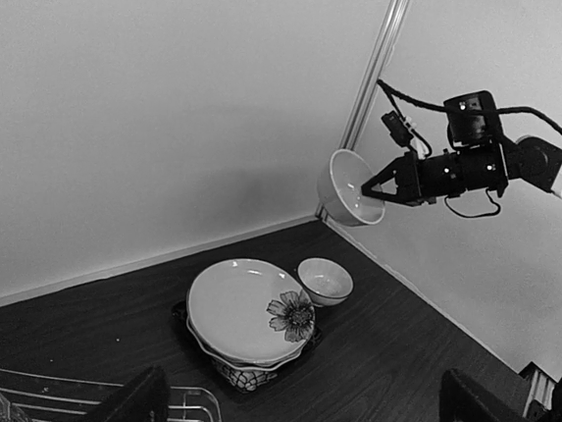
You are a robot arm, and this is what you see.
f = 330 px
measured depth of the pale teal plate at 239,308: 0.49 metres
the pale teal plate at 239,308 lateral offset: left 0.10 metres
